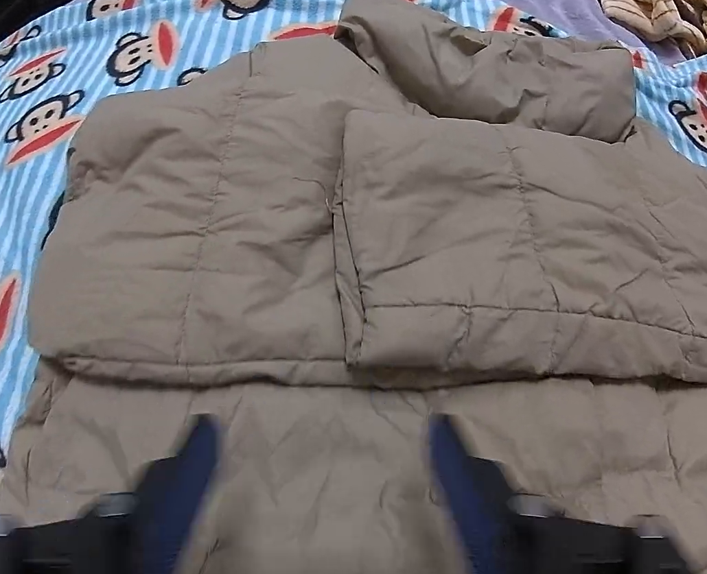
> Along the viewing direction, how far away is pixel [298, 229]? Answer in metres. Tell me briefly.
The scene depth at pixel [298, 229] is 0.188 metres.
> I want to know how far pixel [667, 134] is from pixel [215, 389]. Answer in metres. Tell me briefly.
Going straight from pixel [667, 134] to pixel [215, 389] covers 0.457 metres.
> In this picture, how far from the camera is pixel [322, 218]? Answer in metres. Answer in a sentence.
Seen from the camera, pixel [322, 218] lies at a depth of 0.192 metres.
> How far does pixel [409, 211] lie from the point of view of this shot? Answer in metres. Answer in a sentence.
Seen from the camera, pixel [409, 211] lies at a depth of 0.194 metres.
